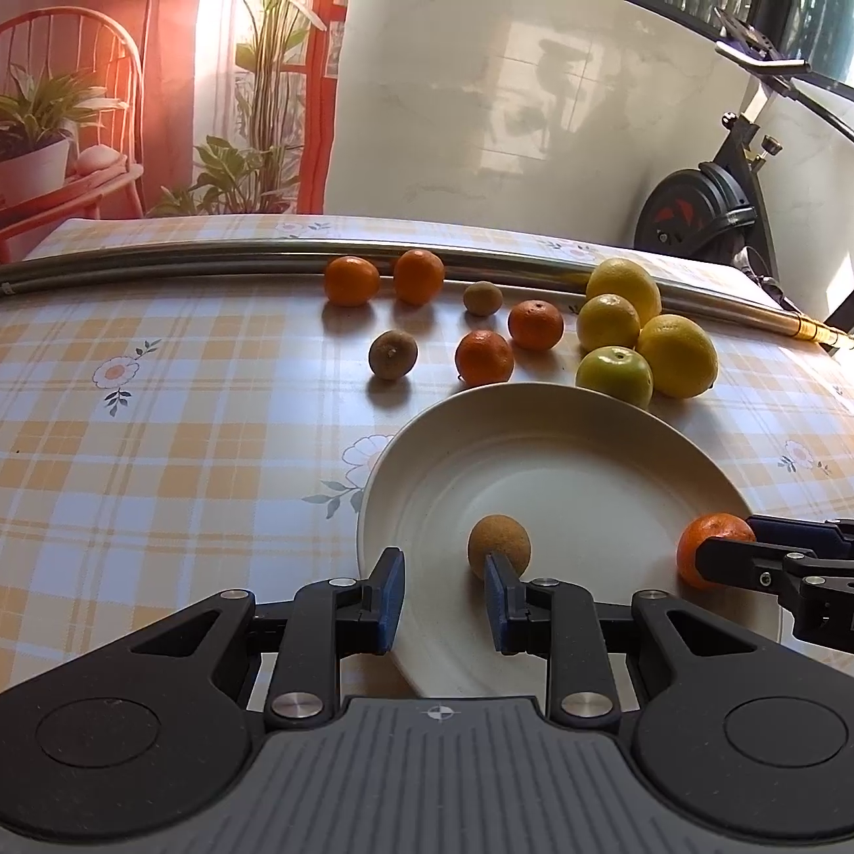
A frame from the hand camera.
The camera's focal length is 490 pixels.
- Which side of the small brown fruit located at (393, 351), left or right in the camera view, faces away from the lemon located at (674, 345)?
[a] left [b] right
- [a] left
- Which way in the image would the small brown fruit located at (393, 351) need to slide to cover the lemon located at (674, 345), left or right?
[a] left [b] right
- [b] right
